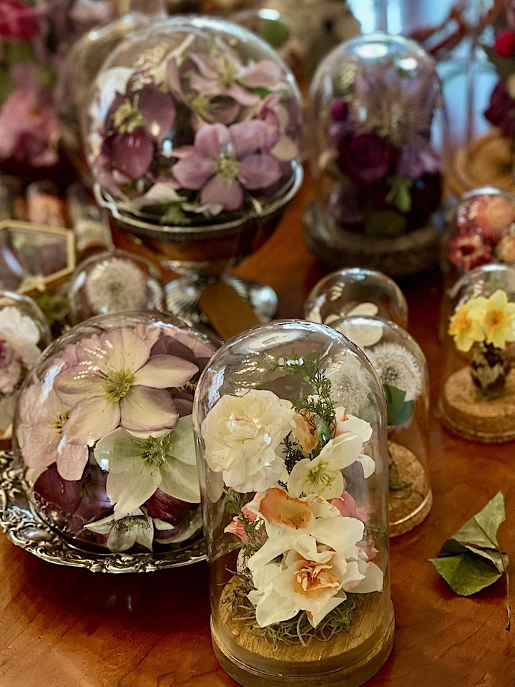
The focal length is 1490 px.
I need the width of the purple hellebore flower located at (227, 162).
Roughly 7 cm.
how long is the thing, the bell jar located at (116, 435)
Roughly 15 cm.
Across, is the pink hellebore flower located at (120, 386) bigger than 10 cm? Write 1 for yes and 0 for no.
0
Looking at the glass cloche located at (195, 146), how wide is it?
Roughly 15 cm.
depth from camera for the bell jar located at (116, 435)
Roughly 87 cm.
